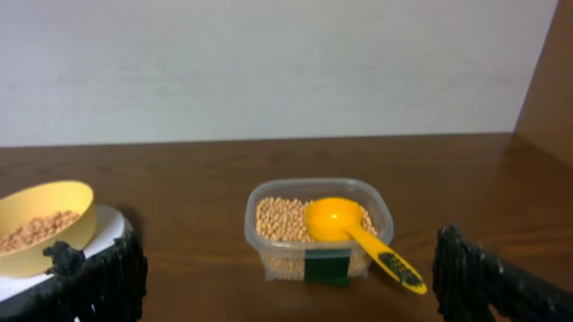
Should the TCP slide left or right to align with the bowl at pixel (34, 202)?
left
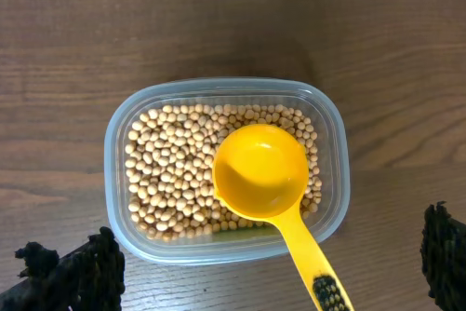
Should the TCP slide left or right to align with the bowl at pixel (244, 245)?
left
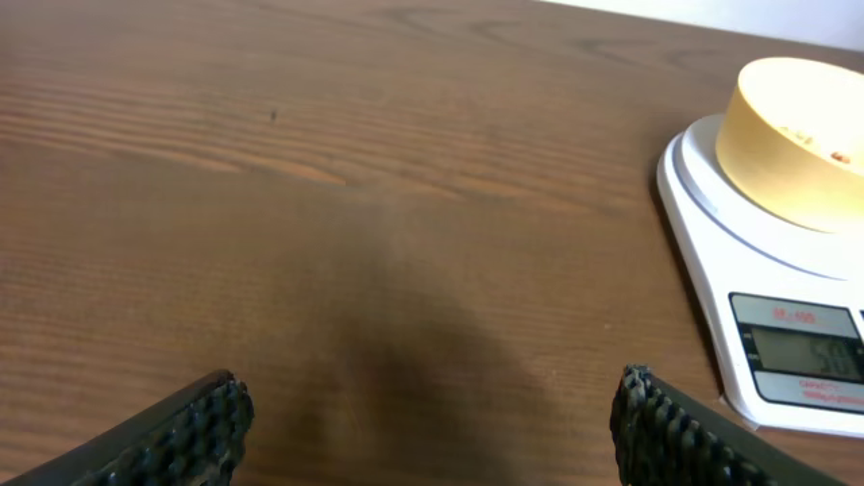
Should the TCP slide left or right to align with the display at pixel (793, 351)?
right
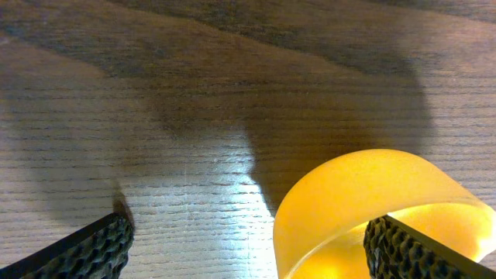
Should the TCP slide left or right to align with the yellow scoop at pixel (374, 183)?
right
